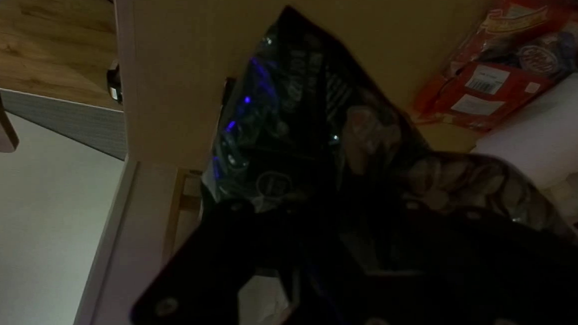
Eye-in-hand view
0.7 m — is the spot at pixel (35,193) closer than that to the camera? (Y/N)

N.

is the spot at pixel (178,24) nearer to camera compared to the spot at pixel (160,160)
(Y/N)

Y.

Work out how far the spot at pixel (246,4) is from the camera's viewpoint. Reply in plain English.

The distance between the camera and the spot at pixel (246,4) comes out to 0.41 m.

Give me the range from the camera to the spot at pixel (573,45). Reply in plain English.

In camera coordinates, the spot at pixel (573,45) has a depth of 0.41 m.

How far apart, point to point, are the spot at pixel (35,193) and the spot at pixel (186,147)? Reply in plain English.

Taking depth into account, the spot at pixel (35,193) and the spot at pixel (186,147) are 1.47 m apart.

From the camera, how far is the spot at pixel (186,147)? Reply in plain English.

Seen from the camera, the spot at pixel (186,147) lies at a depth of 0.63 m.

